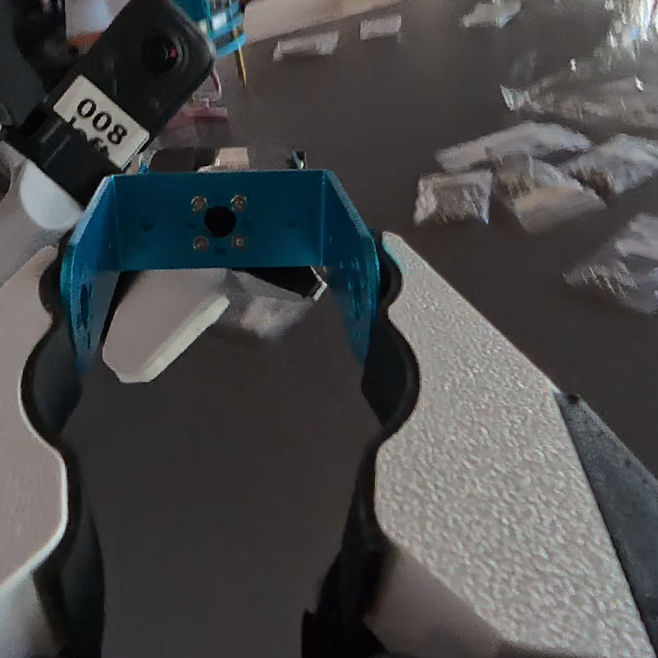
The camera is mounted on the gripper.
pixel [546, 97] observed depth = 19.1 in
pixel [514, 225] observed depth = 14.7 in
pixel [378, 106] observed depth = 21.1 in
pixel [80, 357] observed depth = 4.7 in
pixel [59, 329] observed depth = 3.9 in
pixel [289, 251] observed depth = 6.6 in
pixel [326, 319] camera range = 13.0 in
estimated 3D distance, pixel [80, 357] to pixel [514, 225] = 11.7 in
